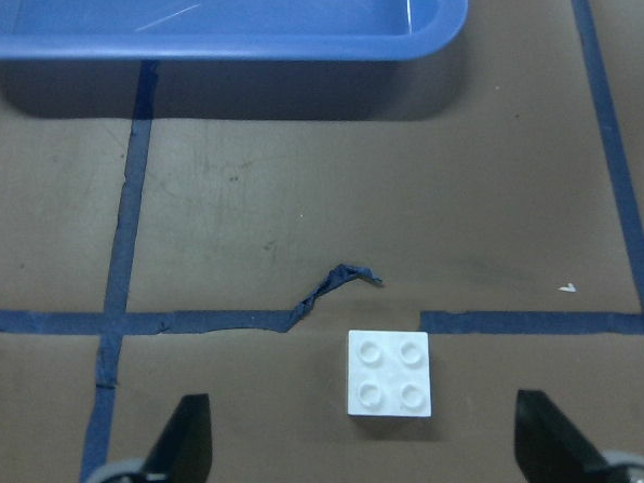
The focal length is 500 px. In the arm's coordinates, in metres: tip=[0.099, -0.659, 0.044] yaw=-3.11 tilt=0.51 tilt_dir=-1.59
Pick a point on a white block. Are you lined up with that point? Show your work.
White block: at (387, 361)
Where the gripper would land: (352, 409)
Error right in the image: about 0.015 m
Error up in the image: about 0.018 m
Image right, in the arm's axes = (cos(yaw), sin(yaw)) = (cos(-3.11), sin(-3.11)) = (-1.000, -0.032)
Image up, in the arm's axes = (-sin(yaw), cos(yaw)) = (0.032, -1.000)
Move = error right * image right + error up * image up = 0.015 * (-1.000, -0.032) + 0.018 * (0.032, -1.000) = (-0.014, -0.018) m
Goal = tip + move = (0.099, -0.659) + (-0.014, -0.018) = (0.085, -0.677) m
Distance to move = sqrt((-0.014)^2 + (-0.018)^2) = 0.023 m
Lined up (within 0.02 m)? 0.023 >= 0.02, so no
